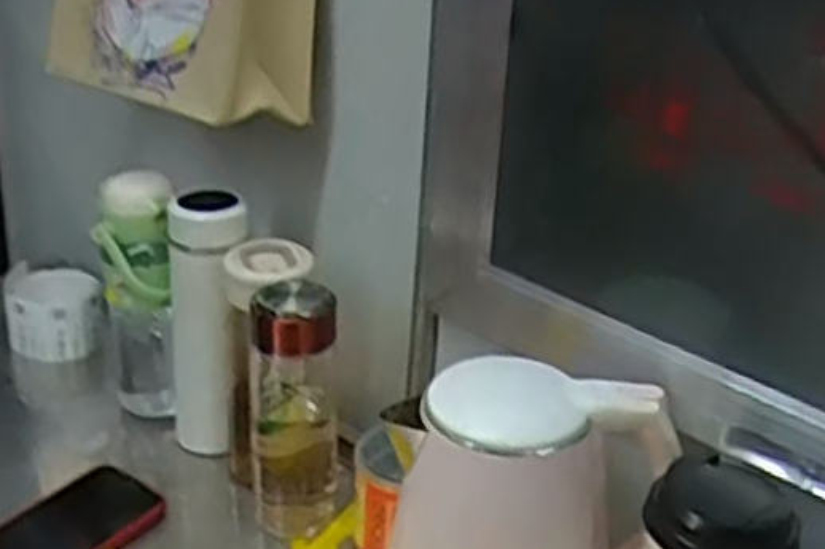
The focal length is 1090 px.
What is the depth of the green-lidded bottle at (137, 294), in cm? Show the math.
Opposite edges: (133, 169), (134, 416)
Physical size ≈ 21.8 cm
Size in the image = √((134 - 133)² + (416 - 169)²) = 247 px
Distance = focal length · physical size / size in the image = 1090 · 21.8 / 247 = 96.2 cm
